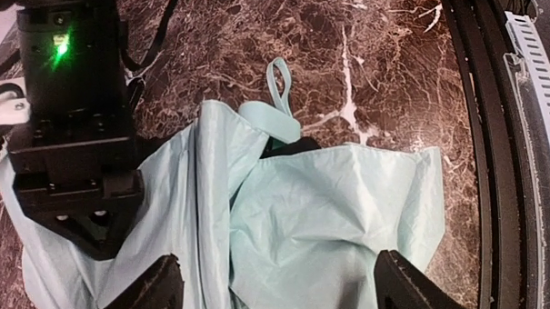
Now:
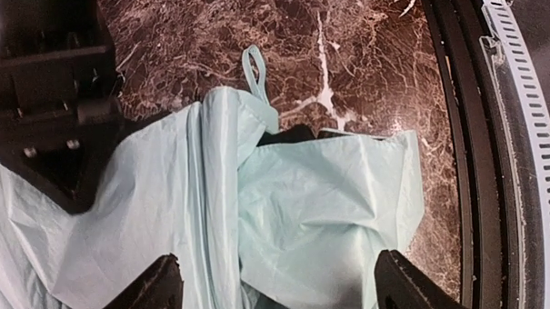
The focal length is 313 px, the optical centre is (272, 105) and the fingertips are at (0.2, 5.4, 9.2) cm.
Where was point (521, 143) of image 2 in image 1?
[543, 162]
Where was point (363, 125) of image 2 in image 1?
[385, 141]
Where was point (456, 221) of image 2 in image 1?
[476, 240]
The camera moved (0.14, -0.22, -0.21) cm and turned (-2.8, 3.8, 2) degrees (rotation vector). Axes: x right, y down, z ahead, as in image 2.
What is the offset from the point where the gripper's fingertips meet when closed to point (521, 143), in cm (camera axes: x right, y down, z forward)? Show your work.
Match in image 1: (543, 162)
Lens distortion: too large to triangulate
Depth ≈ 22.2 cm
Right of the camera ≈ 22.9 cm
Down from the camera ≈ 3.4 cm
Offset = (right, down, depth) - fingertips = (22.9, 3.4, 22.2) - (0.2, 5.4, 9.2) = (22.7, -2.0, 13.0) cm
If I closed now, would that point be between the fingertips? no
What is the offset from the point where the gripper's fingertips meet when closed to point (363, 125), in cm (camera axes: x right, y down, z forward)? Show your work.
Match in image 1: (385, 141)
Lens distortion: small
Without the rotation = (385, 141) rotated by (2.8, -3.8, -2) degrees = (363, 121)
Shift in y = 121 - 125 = -4 px, too small to triangulate
Depth ≈ 25.0 cm
Right of the camera ≈ 7.5 cm
Down from the camera ≈ 1.7 cm
Offset = (right, down, depth) - fingertips = (7.5, 1.7, 25.0) - (0.2, 5.4, 9.2) = (7.3, -3.7, 15.8) cm
If I closed now, would that point be between the fingertips? no
